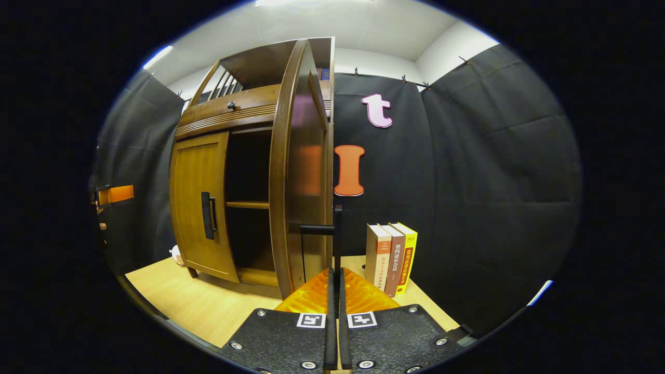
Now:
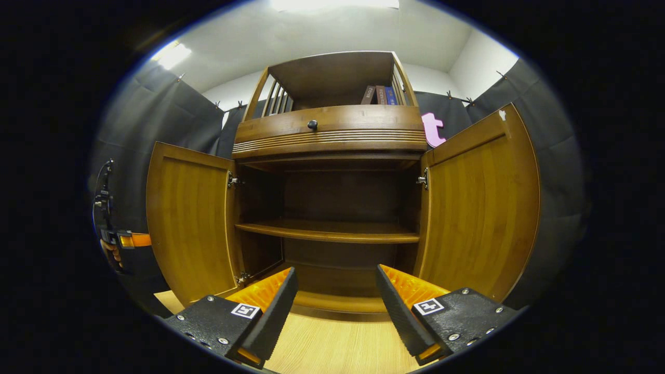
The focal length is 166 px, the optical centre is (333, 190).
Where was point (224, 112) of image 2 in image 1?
[185, 101]
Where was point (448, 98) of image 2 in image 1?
[402, 82]
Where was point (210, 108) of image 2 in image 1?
[172, 99]
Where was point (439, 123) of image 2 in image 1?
[386, 104]
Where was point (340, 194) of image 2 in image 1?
hidden
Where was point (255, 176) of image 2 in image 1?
hidden
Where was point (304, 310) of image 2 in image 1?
[240, 284]
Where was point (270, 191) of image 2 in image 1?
hidden
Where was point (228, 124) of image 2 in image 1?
[186, 112]
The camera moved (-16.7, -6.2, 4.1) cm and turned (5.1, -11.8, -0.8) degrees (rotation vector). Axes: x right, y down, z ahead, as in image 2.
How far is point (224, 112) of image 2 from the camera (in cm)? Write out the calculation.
In image 1: (185, 101)
Lens distortion: too large to triangulate
Depth by eye ≈ 114.5 cm
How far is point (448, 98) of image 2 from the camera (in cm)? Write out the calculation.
In image 1: (402, 82)
Lens distortion: too large to triangulate
Depth by eye ≈ 93.5 cm
